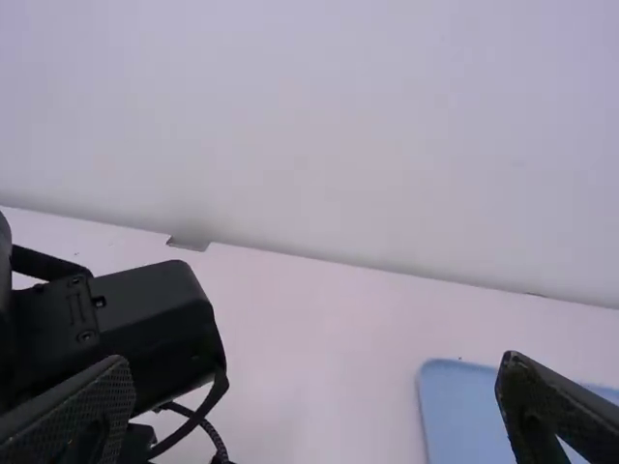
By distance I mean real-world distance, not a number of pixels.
What is the Euclidean distance between pixel <160, 200> and pixel <346, 41>?
=> It's about 37.7 cm.
Of pixel <64, 59> and pixel <88, 422>, which sits deeper in the scene?
=> Pixel <64, 59> is the farther one.
What is the Euclidean distance between pixel <559, 327> and pixel <420, 58>?
=> About 42.9 cm apart.
Let me know the depth of pixel <559, 327>.
=> I'd estimate 55.0 cm.
How big is the depth gap between pixel <160, 200> and pixel <497, 126>?
=> Roughly 12.8 cm farther from the camera.
